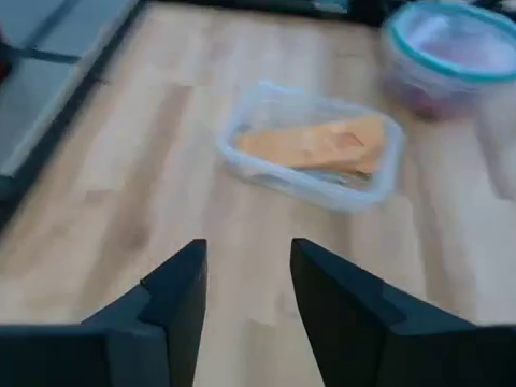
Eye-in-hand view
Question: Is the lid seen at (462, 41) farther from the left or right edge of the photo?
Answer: left

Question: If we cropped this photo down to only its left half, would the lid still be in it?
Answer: no

